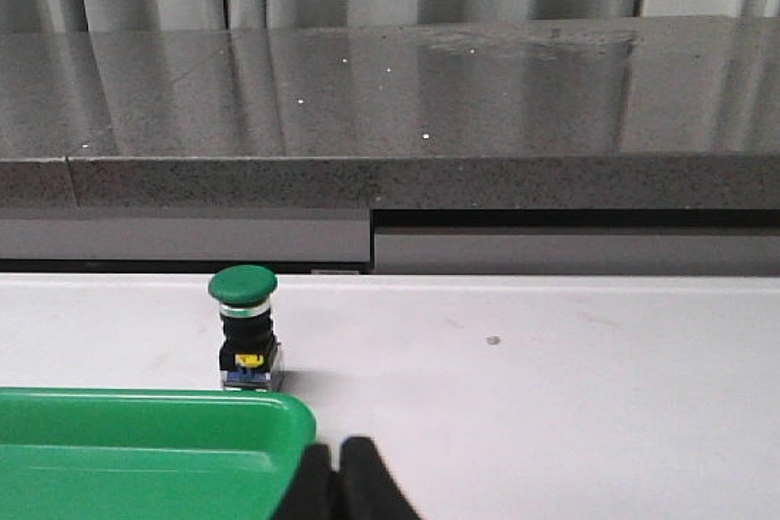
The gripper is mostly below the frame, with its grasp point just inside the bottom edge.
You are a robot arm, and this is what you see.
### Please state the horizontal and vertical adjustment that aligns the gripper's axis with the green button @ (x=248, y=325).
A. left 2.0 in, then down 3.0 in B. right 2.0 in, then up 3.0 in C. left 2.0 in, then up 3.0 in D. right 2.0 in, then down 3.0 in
A. left 2.0 in, then down 3.0 in

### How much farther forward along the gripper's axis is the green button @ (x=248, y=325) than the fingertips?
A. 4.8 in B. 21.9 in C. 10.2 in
C. 10.2 in

